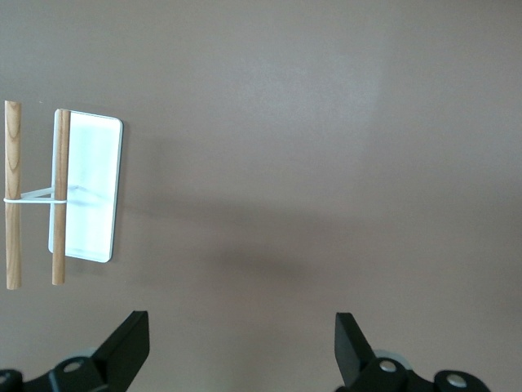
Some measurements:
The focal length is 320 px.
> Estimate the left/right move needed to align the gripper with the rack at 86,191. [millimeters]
That's 278mm to the left.
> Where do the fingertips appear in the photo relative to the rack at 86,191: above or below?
The fingertips appear below the rack at 86,191 in the photo.
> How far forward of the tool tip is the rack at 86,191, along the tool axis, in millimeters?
Around 350mm to go.
